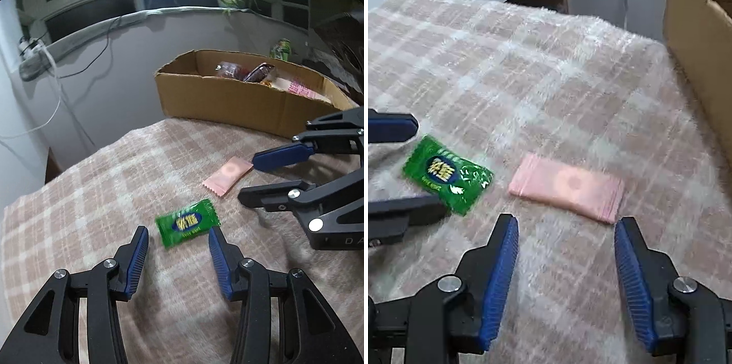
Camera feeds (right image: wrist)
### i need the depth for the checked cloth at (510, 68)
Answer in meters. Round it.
The checked cloth at (510, 68) sits about 0.19 m away.

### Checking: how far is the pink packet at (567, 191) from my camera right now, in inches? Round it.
5 in.

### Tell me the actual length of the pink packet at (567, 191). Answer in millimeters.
Roughly 49 mm at its longest.

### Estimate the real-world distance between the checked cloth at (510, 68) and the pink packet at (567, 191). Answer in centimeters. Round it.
My estimate is 9 cm.

